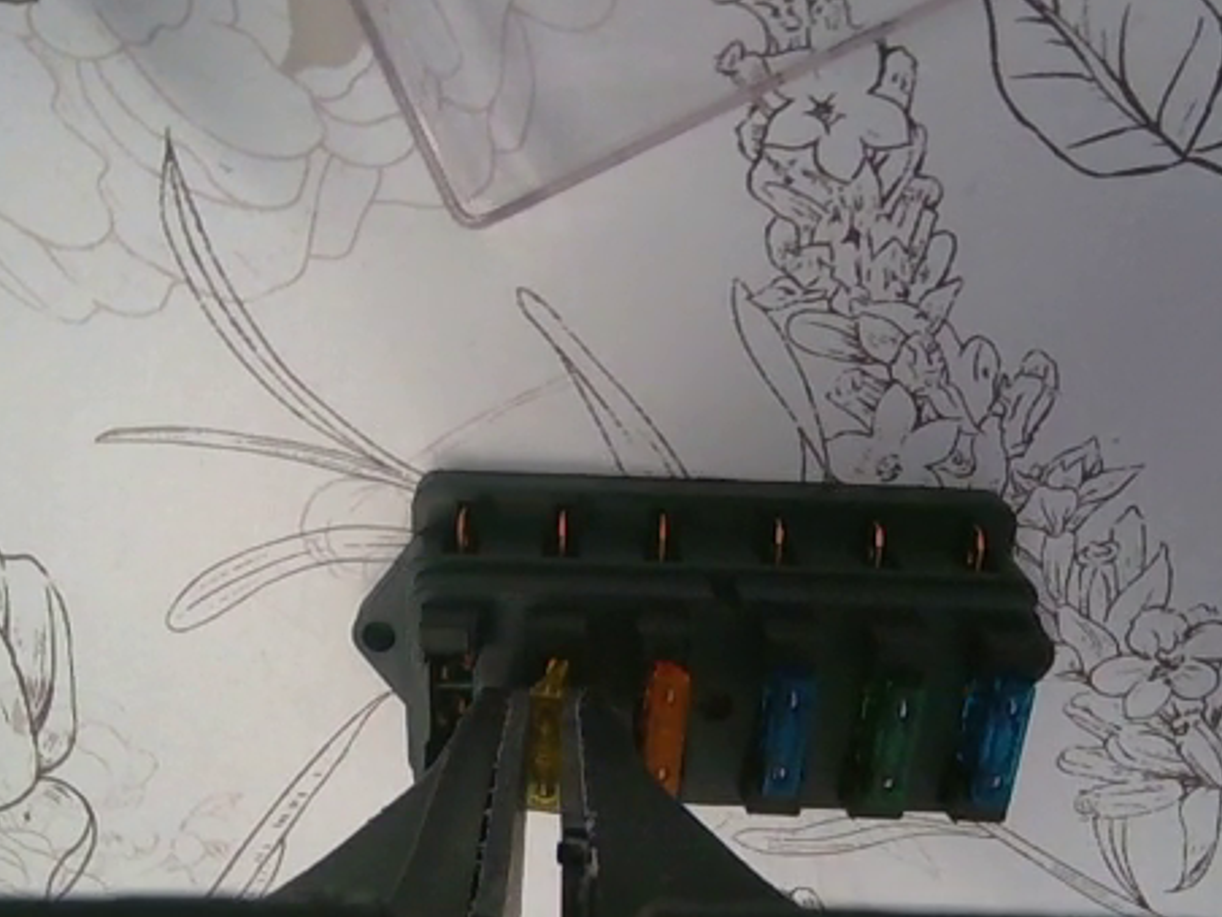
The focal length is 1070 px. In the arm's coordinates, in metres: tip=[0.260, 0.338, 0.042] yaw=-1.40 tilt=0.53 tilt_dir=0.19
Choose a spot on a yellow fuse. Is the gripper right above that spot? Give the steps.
Yellow fuse: pixel (547, 710)
Where the gripper would land: (524, 621)
Gap right in the image: about 0.004 m
Gap up in the image: about 0.007 m (measured parallel to the ground, though from here the point appears below the landing spot)
Image right, in the arm's axes = (cos(yaw), sin(yaw)) = (cos(-1.40), sin(-1.40)) = (0.170, -0.985)
Image up, in the arm's axes = (-sin(yaw), cos(yaw)) = (0.985, 0.170)
Move = gap right * image right + gap up * image up = 0.004 * (0.170, -0.985) + 0.007 * (0.985, 0.170) = (0.008, -0.003) m
Target = tip + move = (0.260, 0.338) + (0.008, -0.003) = (0.268, 0.335) m
Distance to move = sqrt(0.008^2 + (-0.003)^2) = 0.009 m
Lined up (within 0.02 m)? 0.009 < 0.02, so yes
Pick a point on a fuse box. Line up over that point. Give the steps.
Fuse box: pixel (723, 591)
Where the gripper would land: (524, 621)
Gap right in the image: about 0.029 m
Gap up in the image: about 0.014 m
Image right, in the arm's axes = (cos(yaw), sin(yaw)) = (cos(-1.40), sin(-1.40)) = (0.170, -0.985)
Image up, in the arm's axes = (-sin(yaw), cos(yaw)) = (0.985, 0.170)
Move = gap right * image right + gap up * image up = 0.029 * (0.170, -0.985) + 0.014 * (0.985, 0.170) = (0.019, -0.026) m
Target = tip + move = (0.260, 0.338) + (0.019, -0.026) = (0.279, 0.312) m
Distance to move = sqrt(0.019^2 + (-0.026)^2) = 0.032 m
Lined up already (within 0.02 m)? 0.032 >= 0.02, so no
